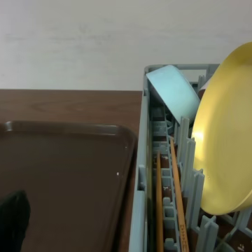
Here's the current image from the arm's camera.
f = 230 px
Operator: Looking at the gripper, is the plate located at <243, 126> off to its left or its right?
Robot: Right
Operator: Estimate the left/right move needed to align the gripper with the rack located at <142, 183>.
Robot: Right: 0.5 centimetres
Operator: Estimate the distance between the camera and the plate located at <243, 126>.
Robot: Approximately 25.7 centimetres
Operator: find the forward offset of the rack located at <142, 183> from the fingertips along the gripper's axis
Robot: Approximately 9.7 centimetres
